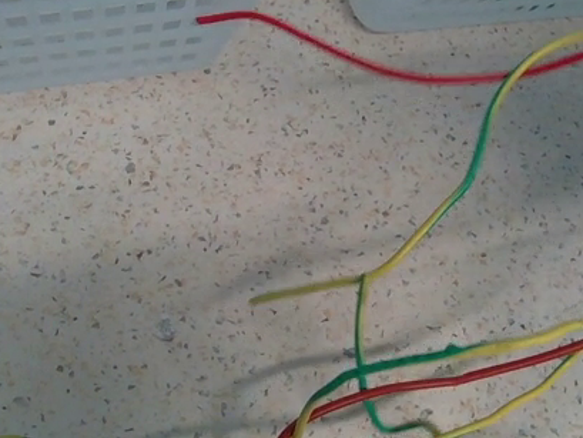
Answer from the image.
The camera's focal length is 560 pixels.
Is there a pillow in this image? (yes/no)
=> no
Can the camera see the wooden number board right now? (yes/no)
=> no
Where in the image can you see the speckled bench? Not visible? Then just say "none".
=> x=16, y=278
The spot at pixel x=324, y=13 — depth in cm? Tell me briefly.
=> Maybe 29.4 centimeters.
